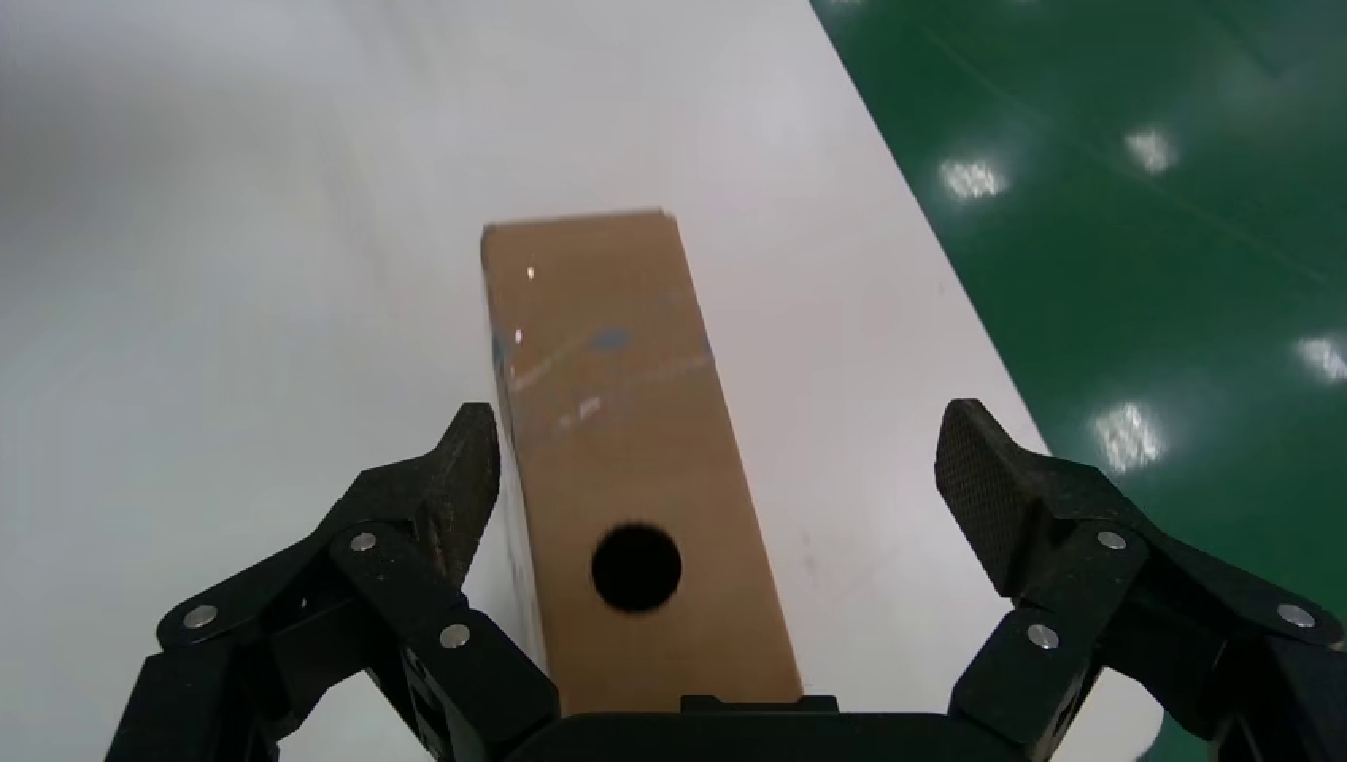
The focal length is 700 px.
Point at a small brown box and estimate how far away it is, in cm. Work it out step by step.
Position in the image: (620, 432)
Endpoints: (524, 485), (736, 446)
Size in pixels = sqrt((736 - 524)**2 + (485 - 446)**2) = 216 px
Physical size ~ 4.9 cm
Depth = focal length * physical size / size in pixels = 700 * 4.9 / 216 = 15.9 cm
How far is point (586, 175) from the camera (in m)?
0.415
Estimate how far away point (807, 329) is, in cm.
39.5
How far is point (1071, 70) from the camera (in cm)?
137.3
